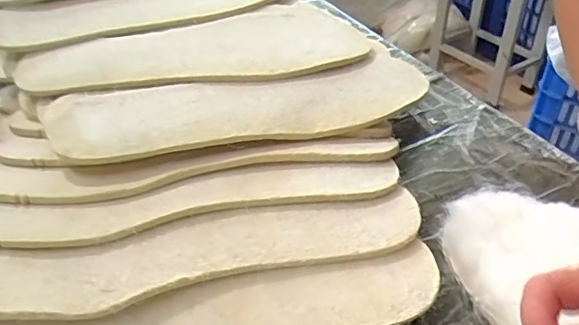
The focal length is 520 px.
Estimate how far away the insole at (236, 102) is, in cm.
36.5
